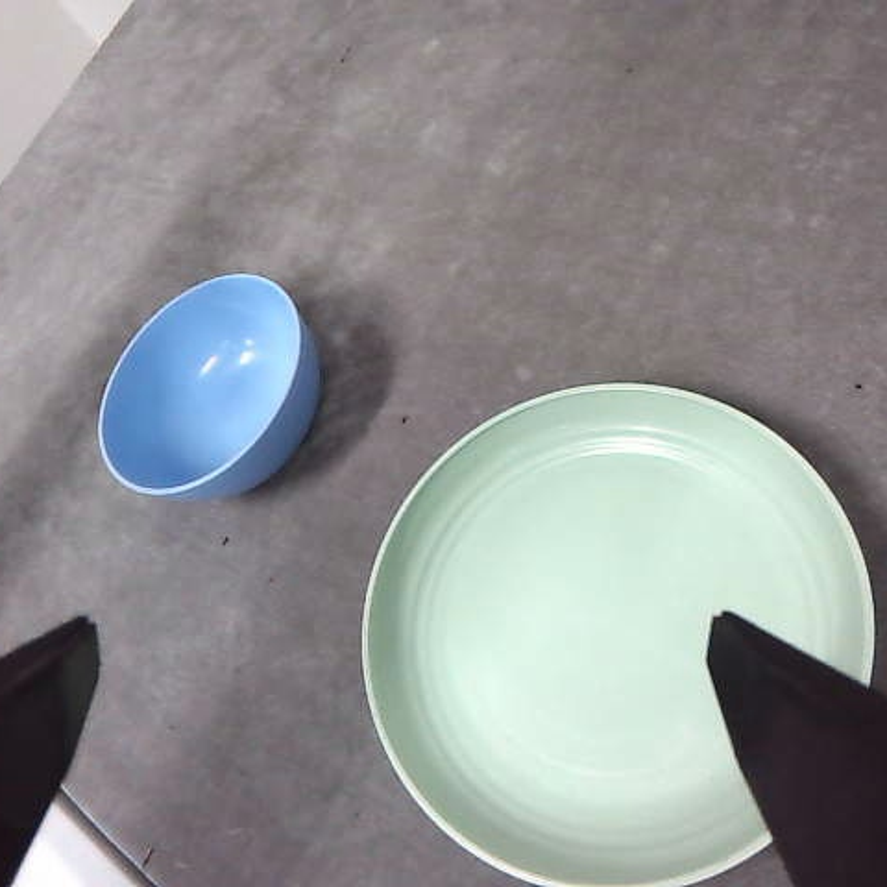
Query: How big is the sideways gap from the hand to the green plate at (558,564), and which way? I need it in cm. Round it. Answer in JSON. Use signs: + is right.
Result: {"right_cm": 7}
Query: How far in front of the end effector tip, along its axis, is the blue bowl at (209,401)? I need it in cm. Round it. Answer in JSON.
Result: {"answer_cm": 38}
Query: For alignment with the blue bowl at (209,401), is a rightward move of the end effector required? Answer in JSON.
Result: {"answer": false}
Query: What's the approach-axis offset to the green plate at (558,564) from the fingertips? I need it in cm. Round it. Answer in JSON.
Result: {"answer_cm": 21}
